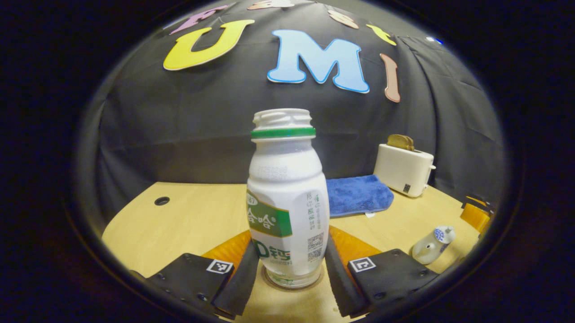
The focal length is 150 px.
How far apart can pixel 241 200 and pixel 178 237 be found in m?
0.20

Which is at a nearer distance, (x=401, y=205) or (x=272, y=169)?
(x=272, y=169)

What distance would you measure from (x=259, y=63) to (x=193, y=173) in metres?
0.45

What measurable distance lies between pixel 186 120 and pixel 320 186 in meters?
0.44

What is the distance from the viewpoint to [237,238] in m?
0.10

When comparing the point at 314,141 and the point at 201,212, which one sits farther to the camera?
the point at 314,141

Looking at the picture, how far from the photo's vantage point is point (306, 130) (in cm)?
7.6

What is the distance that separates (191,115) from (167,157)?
178mm

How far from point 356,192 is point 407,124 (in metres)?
0.62

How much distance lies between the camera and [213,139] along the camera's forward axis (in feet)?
1.25

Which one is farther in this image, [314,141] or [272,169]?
[314,141]

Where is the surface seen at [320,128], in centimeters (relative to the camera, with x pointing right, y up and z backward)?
(10.8, 13.6, -45.1)

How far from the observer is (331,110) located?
43.7cm

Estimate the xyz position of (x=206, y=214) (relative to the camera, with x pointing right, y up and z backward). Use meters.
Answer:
(-0.187, -0.131, -0.272)

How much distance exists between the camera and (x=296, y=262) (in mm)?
82

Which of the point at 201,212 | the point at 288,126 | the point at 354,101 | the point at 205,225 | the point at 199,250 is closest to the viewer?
the point at 288,126

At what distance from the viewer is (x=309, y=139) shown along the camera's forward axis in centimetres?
8.2

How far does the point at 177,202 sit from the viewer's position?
29.6cm

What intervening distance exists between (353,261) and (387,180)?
0.51 metres

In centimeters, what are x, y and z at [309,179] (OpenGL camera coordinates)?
(1.2, -1.0, -7.7)

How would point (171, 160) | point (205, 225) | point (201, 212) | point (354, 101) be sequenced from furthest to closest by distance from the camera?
point (354, 101) > point (171, 160) > point (201, 212) > point (205, 225)

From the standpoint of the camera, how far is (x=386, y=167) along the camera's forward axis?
452mm

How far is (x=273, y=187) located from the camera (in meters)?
0.07
